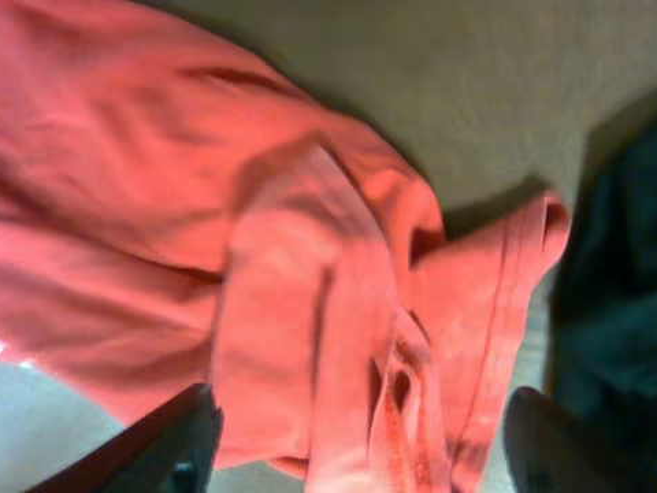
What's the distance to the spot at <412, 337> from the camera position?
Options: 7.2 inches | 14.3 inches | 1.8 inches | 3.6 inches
7.2 inches
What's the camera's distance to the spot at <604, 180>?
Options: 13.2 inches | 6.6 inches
6.6 inches
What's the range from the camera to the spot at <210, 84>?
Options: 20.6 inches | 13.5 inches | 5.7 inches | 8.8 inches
8.8 inches
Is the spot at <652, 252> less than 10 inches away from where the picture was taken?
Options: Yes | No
Yes
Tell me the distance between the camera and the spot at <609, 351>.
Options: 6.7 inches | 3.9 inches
6.7 inches
